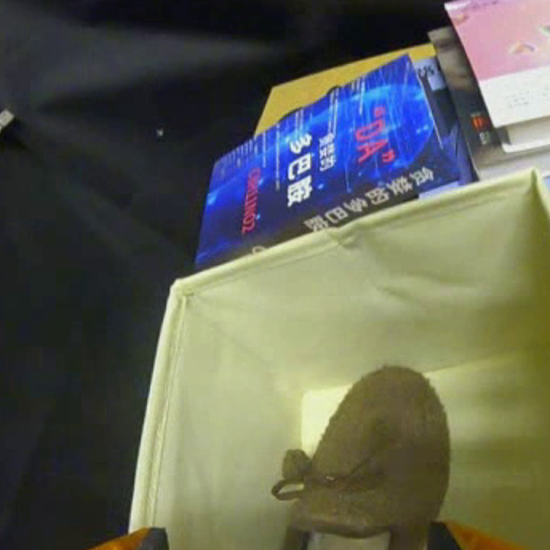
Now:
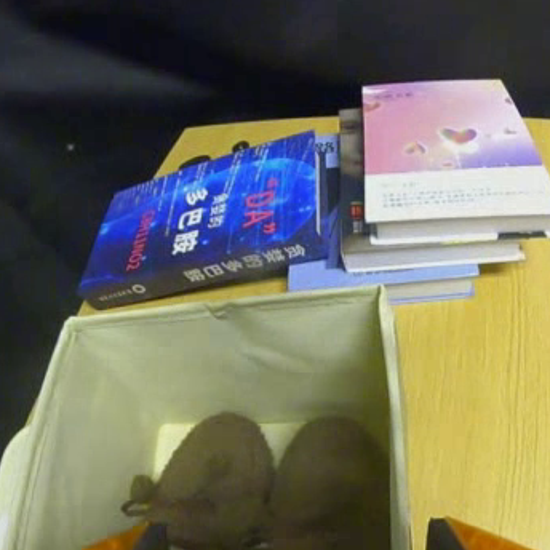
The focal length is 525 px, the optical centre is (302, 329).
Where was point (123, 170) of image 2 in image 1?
[221, 142]
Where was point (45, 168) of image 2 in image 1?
[141, 159]
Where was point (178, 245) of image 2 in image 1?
[292, 196]
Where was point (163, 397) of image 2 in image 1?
[302, 357]
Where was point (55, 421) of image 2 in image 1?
[175, 401]
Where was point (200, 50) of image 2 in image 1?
[264, 7]
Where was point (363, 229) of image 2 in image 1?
[492, 137]
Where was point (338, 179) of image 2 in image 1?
[449, 98]
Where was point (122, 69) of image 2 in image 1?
[190, 44]
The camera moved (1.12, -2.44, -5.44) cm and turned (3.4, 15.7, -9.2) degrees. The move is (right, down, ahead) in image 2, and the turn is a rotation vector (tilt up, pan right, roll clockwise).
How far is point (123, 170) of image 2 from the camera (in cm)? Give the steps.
Match in image 1: (221, 142)
Lens distortion: too large to triangulate
Depth by eye ≈ 88.9 cm
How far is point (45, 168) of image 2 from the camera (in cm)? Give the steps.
Match in image 1: (141, 159)
Lens distortion: too large to triangulate
Depth by eye ≈ 86.0 cm
